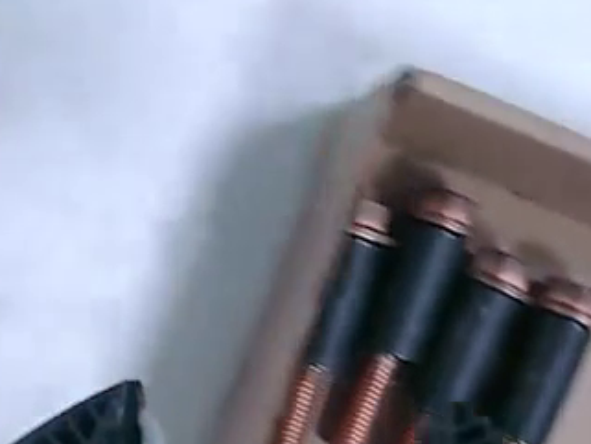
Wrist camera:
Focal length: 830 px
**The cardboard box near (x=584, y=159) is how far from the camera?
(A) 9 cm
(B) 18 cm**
B

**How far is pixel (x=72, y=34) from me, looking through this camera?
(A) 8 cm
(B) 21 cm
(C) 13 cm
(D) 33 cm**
B

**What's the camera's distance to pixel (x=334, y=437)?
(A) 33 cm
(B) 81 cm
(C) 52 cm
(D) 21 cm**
D

